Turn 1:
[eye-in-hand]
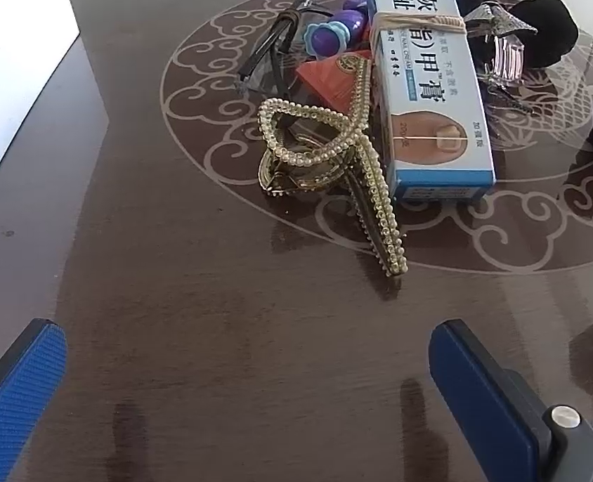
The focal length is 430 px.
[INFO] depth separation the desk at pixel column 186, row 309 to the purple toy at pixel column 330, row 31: 2.7 in
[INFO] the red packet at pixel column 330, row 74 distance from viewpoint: 8.0 in
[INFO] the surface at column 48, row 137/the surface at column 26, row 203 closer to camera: the surface at column 26, row 203
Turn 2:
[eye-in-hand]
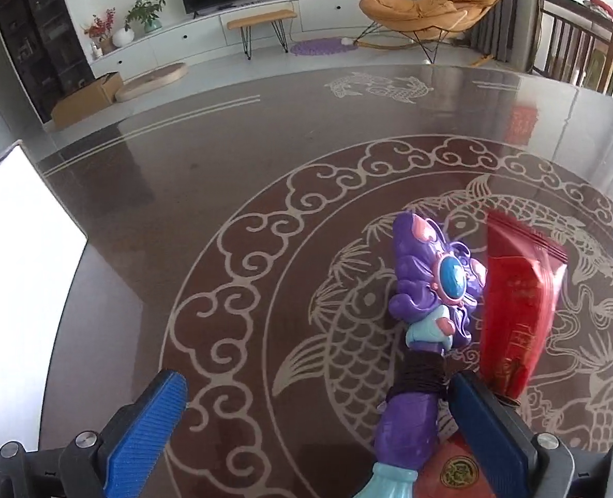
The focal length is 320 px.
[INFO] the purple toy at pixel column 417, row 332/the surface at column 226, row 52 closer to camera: the purple toy at pixel column 417, row 332
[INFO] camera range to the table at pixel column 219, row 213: 8.5 in
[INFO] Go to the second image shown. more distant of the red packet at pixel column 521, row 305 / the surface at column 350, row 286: the surface at column 350, row 286
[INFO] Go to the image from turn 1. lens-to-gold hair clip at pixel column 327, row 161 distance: 6.9 in
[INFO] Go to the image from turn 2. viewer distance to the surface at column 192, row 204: 8.9 in
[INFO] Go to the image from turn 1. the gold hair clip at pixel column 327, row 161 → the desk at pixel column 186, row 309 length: 3.2 in
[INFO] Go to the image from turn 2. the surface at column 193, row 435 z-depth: 4.9 in
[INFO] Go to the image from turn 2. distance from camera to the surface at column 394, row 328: 5.8 in
